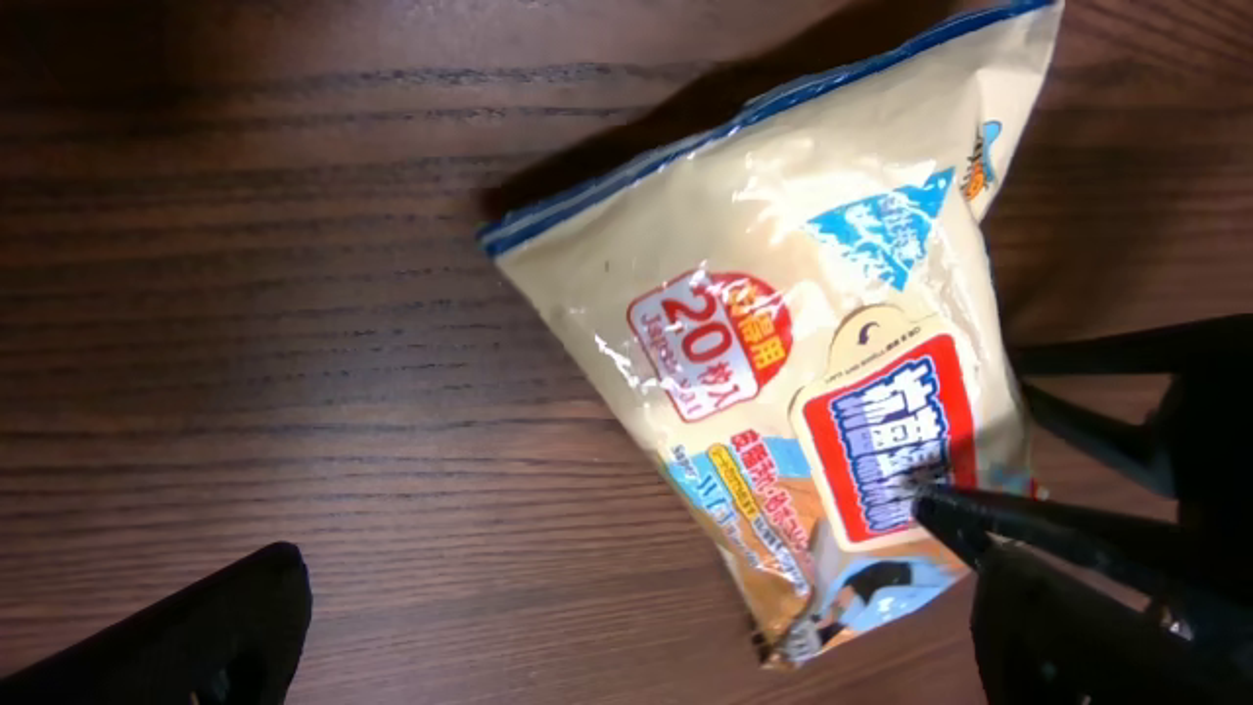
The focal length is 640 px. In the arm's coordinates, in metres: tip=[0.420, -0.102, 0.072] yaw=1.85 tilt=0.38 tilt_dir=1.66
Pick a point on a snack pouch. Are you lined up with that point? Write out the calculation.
Snack pouch: at (754, 281)
Where the gripper would land: (508, 337)
Gap right in the picture ~ 0.049 m
Gap up in the picture ~ 0.020 m
Picture right, in the arm's axes = (cos(yaw), sin(yaw)) = (cos(1.85), sin(1.85)) = (-0.276, 0.961)
Picture up, in the arm's axes = (-sin(yaw), cos(yaw)) = (-0.961, -0.276)
Move = gap right * picture right + gap up * picture up = 0.049 * (-0.276, 0.961) + 0.020 * (-0.961, -0.276) = (-0.033, 0.042) m
Target = tip + move = (0.420, -0.102) + (-0.033, 0.042) = (0.387, -0.060) m
Distance to move = sqrt((-0.033)**2 + 0.042**2) = 0.053 m
Lined up (within 0.02 m)? 0.053 >= 0.02, so no
